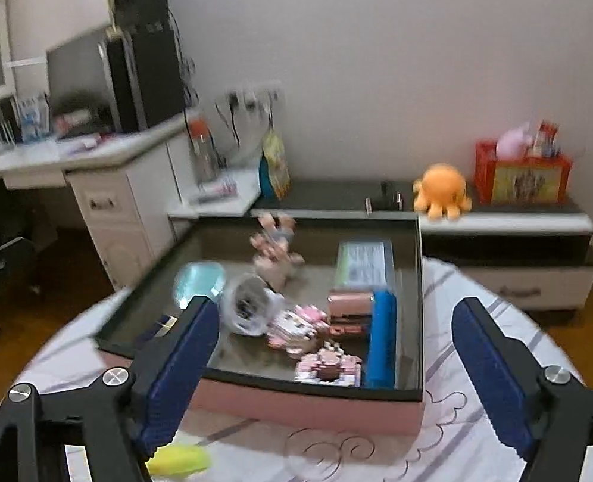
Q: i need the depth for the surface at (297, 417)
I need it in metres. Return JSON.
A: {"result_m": 0.251}
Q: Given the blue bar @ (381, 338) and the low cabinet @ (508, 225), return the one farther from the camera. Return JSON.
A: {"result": "low cabinet"}
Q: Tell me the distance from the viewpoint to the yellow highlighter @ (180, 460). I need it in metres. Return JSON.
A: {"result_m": 0.227}
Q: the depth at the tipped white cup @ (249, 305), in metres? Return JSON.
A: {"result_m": 0.328}
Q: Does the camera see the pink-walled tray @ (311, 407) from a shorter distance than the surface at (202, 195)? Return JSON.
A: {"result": true}
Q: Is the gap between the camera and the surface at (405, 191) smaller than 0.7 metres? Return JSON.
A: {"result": false}
